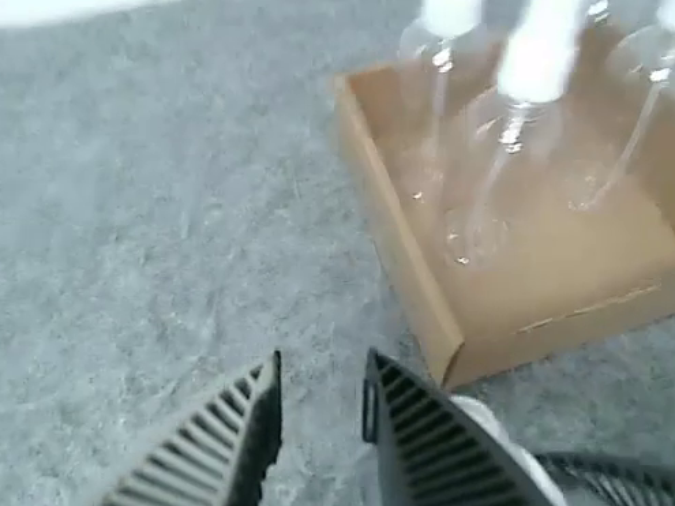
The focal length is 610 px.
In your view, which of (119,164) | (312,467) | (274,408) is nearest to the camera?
(274,408)

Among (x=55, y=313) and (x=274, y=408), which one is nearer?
(x=274, y=408)

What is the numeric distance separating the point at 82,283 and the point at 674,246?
32.8cm

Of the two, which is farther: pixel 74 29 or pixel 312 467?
pixel 74 29

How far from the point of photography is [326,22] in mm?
442

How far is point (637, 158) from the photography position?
368 mm

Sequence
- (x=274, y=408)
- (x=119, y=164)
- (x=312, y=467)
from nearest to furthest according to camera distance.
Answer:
(x=274, y=408) → (x=312, y=467) → (x=119, y=164)

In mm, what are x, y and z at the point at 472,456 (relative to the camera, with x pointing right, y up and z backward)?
(21, -32, -94)

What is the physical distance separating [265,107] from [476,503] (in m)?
0.350

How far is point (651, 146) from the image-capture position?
362 mm

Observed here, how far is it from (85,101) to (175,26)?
8.4 cm

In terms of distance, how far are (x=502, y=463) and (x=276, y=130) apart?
326mm

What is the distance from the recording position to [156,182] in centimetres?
37.8

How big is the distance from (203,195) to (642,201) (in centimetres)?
25.8

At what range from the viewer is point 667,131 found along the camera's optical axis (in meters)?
0.349

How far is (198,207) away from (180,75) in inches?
4.40

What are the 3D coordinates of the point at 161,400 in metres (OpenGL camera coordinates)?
(-0.085, -0.071, -0.299)

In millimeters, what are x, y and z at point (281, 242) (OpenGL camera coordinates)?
(-31, 6, -345)

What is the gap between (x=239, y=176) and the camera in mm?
375

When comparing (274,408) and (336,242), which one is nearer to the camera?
(274,408)

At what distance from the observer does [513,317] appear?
0.327m

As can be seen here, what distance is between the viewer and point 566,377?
11.45 inches

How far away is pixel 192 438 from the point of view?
3.91 inches
